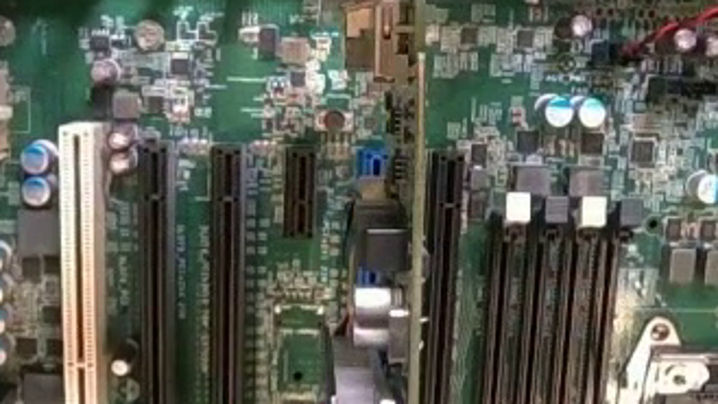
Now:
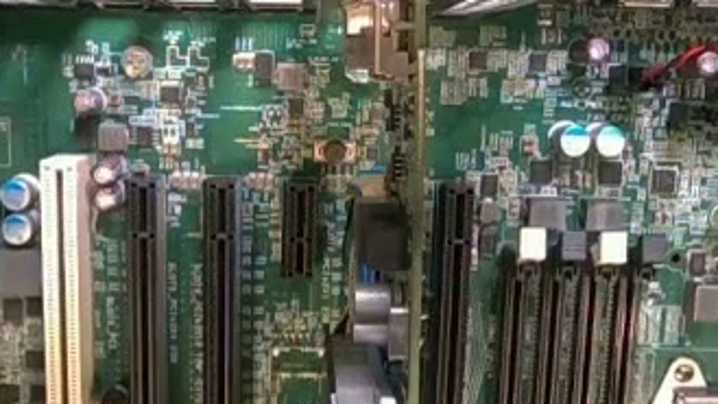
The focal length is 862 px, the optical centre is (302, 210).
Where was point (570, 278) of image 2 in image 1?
[554, 241]
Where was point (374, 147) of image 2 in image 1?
[371, 117]
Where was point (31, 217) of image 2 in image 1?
[49, 180]
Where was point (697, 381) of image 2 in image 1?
[672, 339]
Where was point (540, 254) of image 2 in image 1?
[525, 217]
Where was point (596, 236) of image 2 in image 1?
[578, 202]
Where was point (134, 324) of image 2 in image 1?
[145, 281]
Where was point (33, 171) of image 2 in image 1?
[52, 137]
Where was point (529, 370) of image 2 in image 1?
[514, 327]
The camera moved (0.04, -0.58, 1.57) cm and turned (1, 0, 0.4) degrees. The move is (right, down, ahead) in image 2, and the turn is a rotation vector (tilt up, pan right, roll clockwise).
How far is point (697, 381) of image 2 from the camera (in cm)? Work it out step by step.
Same point in image 1: (672, 339)
Lens distortion: small
Without the rotation = (672, 339) rotated by (-1, 0, -0.4) degrees = (674, 352)
Shift in y = 352 - 381 = -29 px
Pixels from centre = 352 - 210 = 142 px
Depth = (focal length * move down - pixels from centre * move ahead) / shift = (862 * (-0.58) - 142 * 1.57) / (-29) = (-499.96 - 222.94) / (-29) = -722.9 / (-29) = 24.9 cm
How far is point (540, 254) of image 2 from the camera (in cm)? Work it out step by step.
Same point in image 1: (525, 217)
Lens distortion: small
Without the rotation = (525, 217) rotated by (-1, 0, -0.4) degrees = (525, 230)
Shift in y = 230 - 254 = -24 px
Pixels from centre = 230 - 210 = 20 px
Depth = (focal length * move down - pixels from centre * move ahead) / shift = (862 * (-0.58) - 20 * 1.57) / (-24) = (-499.96 - 31.4) / (-24) = -531.36 / (-24) = 22.1 cm
